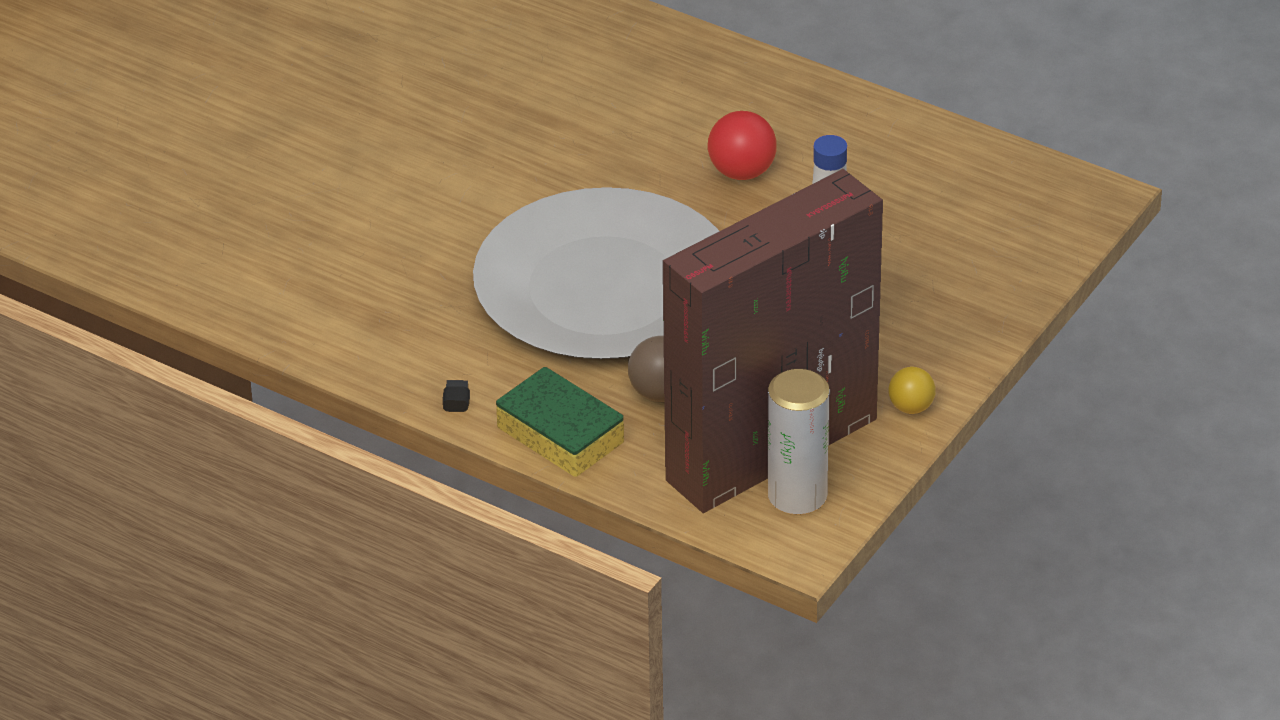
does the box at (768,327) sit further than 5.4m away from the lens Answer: Nope
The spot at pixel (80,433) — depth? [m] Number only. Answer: 3.83
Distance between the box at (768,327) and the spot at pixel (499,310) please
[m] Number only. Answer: 0.36
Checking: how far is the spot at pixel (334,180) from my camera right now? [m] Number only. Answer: 4.32
